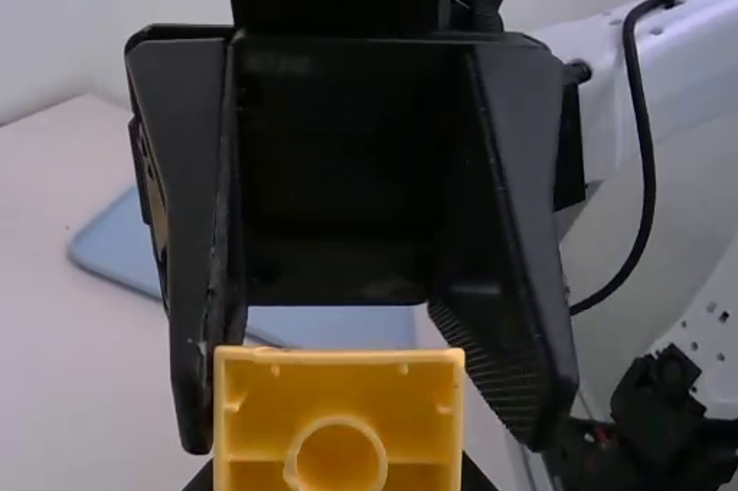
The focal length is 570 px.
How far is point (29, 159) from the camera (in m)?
0.658
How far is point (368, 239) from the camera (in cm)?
14.7
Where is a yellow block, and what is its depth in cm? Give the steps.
Position in the image: (338, 444)
Edge pixels: (215, 483), (459, 483)
Span in pixels = 459 − 215 = 244 px
Physical span ≈ 3.2 cm
Distance = focal length × physical span / span in pixels = 570 × 3.2 / 244 = 7.5 cm
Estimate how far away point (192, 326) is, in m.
0.074
